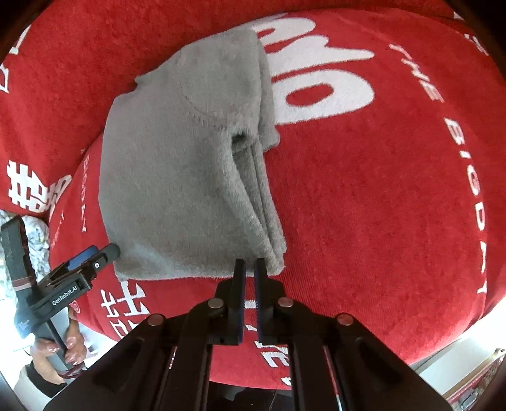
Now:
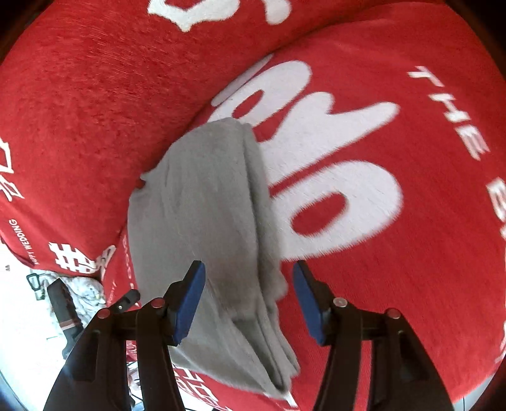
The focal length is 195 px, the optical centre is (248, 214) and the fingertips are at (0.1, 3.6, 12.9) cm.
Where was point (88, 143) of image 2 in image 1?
[113, 24]
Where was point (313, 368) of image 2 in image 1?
[303, 248]
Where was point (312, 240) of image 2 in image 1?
[303, 109]
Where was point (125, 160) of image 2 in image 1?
[134, 53]
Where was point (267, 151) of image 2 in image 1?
[272, 57]
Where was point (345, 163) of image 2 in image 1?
[333, 70]
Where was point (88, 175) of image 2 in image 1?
[91, 60]
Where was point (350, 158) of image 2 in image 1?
[337, 69]
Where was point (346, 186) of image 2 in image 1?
[333, 82]
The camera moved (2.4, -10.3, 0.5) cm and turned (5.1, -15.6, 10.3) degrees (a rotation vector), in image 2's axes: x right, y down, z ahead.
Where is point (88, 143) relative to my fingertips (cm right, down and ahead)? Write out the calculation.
Match in image 1: (113, 24)
Lens distortion: too large to triangulate
Estimated depth ~ 16.3 cm
Right of the camera ~ -19.4 cm
Down from the camera ~ -8.6 cm
From the fingertips = (right, down, depth) - fingertips = (-19.4, -8.6, 16.3) - (0.1, 3.6, 12.9) = (-19.5, -12.2, 3.4) cm
Would closing now pinch that exact spot? no
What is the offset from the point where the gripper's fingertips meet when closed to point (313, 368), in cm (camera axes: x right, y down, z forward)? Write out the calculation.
Match in image 1: (303, 248)
Lens distortion: too large to triangulate
Estimated depth ~ 11.3 cm
Right of the camera ~ 5.2 cm
Down from the camera ~ 12.4 cm
From the fingertips = (right, down, depth) - fingertips = (5.2, 12.4, 11.3) - (0.1, 3.6, 12.9) = (5.1, 8.8, -1.6) cm
Would closing now pinch that exact spot? no
